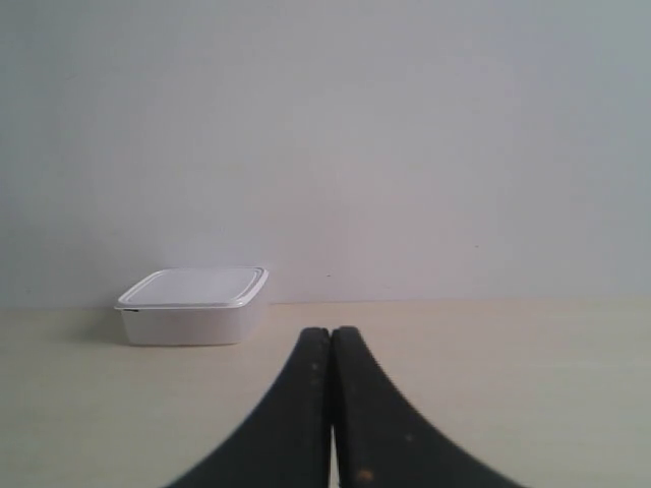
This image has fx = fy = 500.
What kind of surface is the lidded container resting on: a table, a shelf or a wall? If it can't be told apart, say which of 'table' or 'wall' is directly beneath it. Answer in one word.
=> Table
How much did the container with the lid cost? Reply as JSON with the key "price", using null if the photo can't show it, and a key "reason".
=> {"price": null, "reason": "The photo can't show what the container cost, so I can't tell."}
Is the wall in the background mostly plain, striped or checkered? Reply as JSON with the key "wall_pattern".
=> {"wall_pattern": "plain"}
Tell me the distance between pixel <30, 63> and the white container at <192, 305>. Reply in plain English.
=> About 37.5 centimeters apart.
